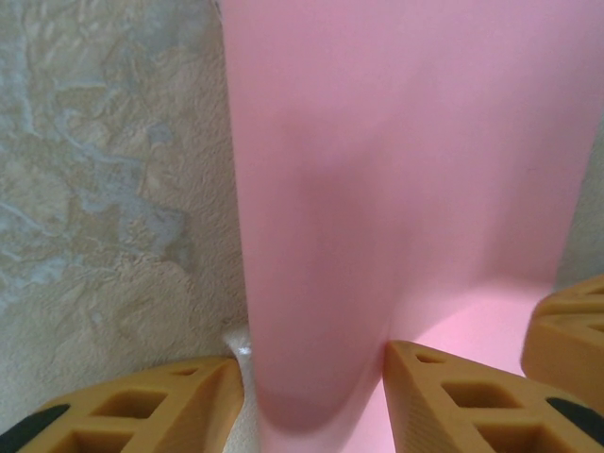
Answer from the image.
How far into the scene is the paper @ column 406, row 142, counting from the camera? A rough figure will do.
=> 7 cm
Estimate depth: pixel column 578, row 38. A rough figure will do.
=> 8 cm
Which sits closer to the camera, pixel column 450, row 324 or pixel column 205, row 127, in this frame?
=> pixel column 205, row 127
